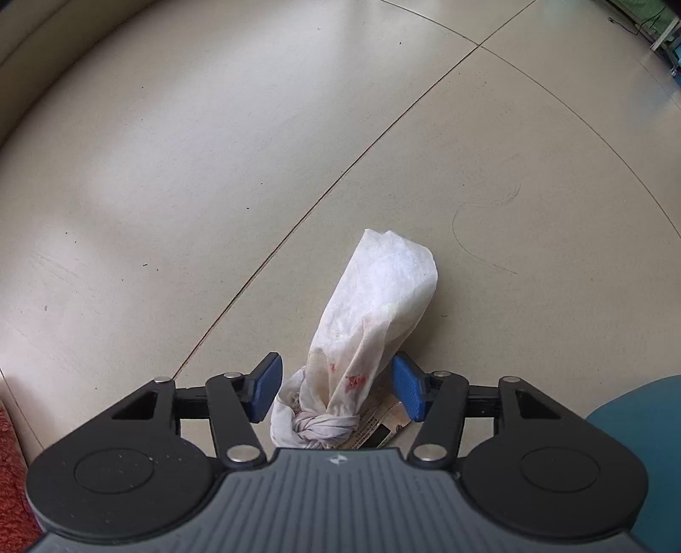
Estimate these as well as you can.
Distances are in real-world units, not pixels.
The vector from pixel [130, 140] to pixel [496, 484] has a length of 33 cm.
The depth of pixel [496, 484] is 5 cm.
Pixel [431, 245] appears at a camera distance of 21 cm.
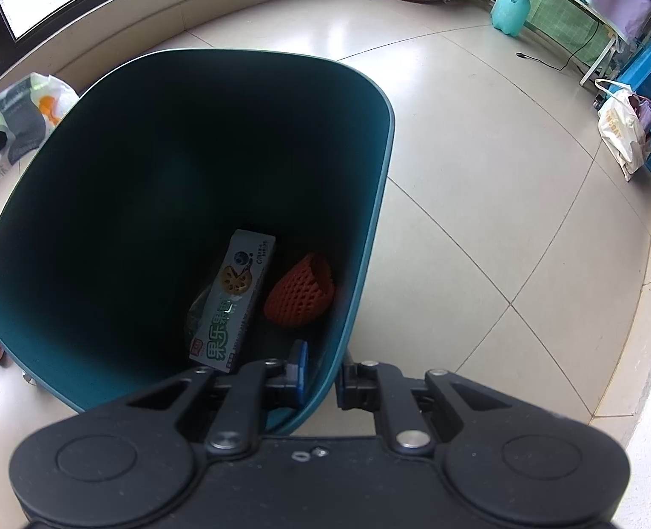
The vector from pixel [450, 85] to pixel [575, 392] has a length of 71 cm.
The depth of pixel [575, 392] is 38 cm.
Pixel [482, 312] appears at a camera distance of 42 cm.
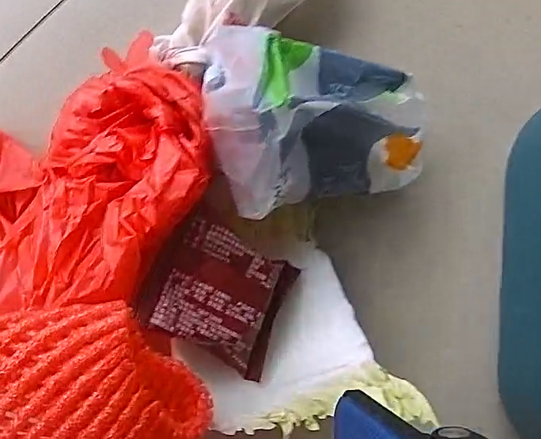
The vector from pixel [440, 273] to pixel [525, 344] has a length of 6 cm.
The depth of pixel [415, 147] is 27 cm.
Pixel [494, 28] appears at a camera distance of 36 cm.
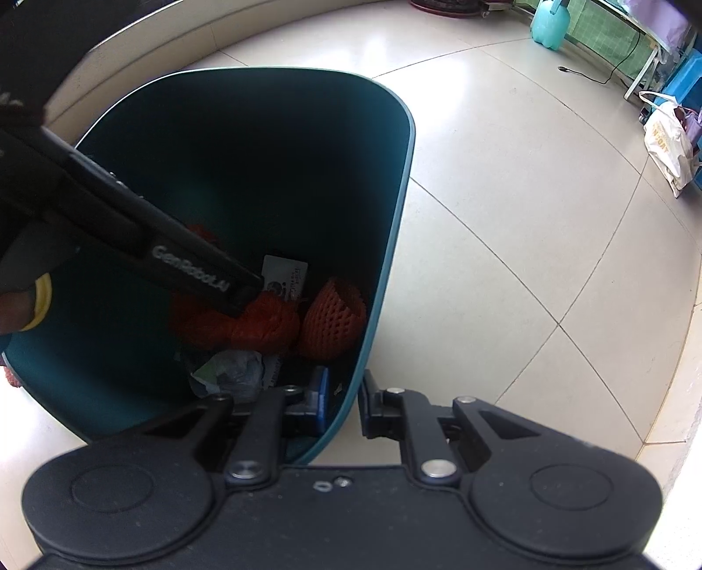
The vector from pixel [540, 479] to pixel [563, 254] has a length of 52 cm.
The depth of pixel [417, 220] is 47 cm.
Pixel [572, 81] appears at a camera distance of 73 cm.
